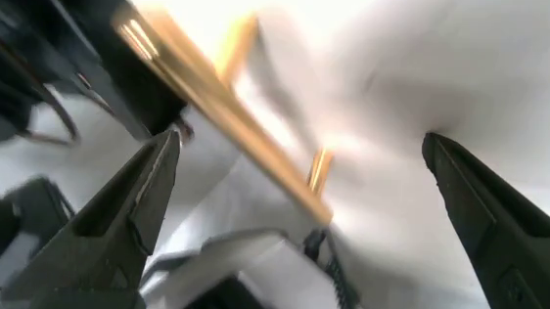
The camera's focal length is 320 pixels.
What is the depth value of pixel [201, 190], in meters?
The depth is 0.900 m.

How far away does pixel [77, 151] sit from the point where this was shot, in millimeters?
Somewhere near 631 mm.

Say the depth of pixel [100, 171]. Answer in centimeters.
Estimated at 68.1 cm.

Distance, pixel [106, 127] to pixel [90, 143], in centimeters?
My estimate is 4.3 cm.

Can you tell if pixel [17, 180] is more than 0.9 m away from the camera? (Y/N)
N.

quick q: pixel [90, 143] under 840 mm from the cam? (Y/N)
Y.

